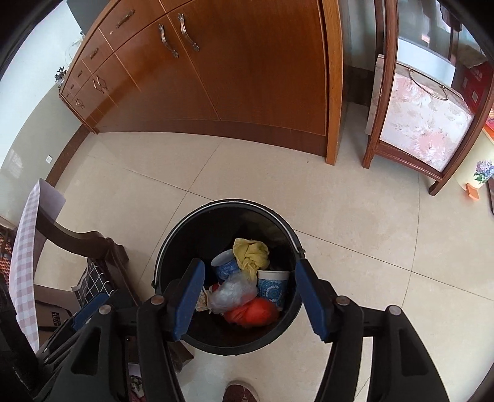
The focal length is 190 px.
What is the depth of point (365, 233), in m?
0.451
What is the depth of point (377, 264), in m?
0.407
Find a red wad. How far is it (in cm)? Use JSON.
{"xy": [251, 312], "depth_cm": 30.9}
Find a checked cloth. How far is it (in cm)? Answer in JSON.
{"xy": [92, 278], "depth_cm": 46.9}
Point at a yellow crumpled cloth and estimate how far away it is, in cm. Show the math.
Pixel: (251, 254)
Edges: (238, 266), (262, 242)
Size in pixels = √((262 - 238)² + (266 - 242)²) = 34 px
Actual size ≈ 7.1 cm
Distance = focal length × actual size / size in pixels = 190 × 7.1 / 34 = 39.7 cm
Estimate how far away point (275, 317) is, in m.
0.311
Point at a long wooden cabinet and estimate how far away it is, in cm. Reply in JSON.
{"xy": [231, 77], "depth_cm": 43.5}
